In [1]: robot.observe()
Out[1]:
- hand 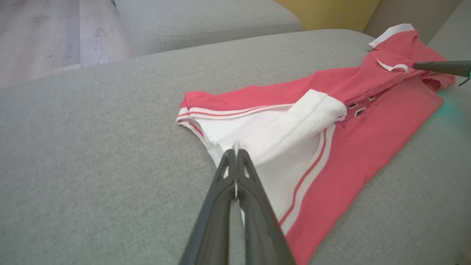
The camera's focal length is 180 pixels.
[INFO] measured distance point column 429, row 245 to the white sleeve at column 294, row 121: 18.9 cm.
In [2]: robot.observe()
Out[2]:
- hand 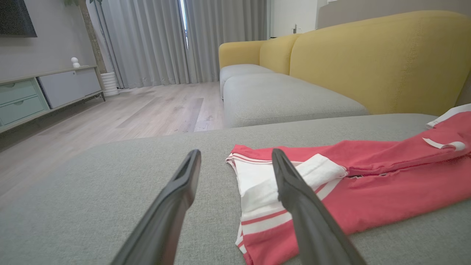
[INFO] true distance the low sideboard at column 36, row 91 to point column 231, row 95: 191.9 cm.
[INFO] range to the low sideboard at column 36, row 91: 156.4 cm.
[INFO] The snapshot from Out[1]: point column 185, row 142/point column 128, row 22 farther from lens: Point column 128, row 22.
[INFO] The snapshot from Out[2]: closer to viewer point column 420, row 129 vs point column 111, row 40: Point column 420, row 129.
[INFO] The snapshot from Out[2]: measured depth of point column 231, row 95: 100.1 cm.
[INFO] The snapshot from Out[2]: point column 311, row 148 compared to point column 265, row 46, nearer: Point column 311, row 148.
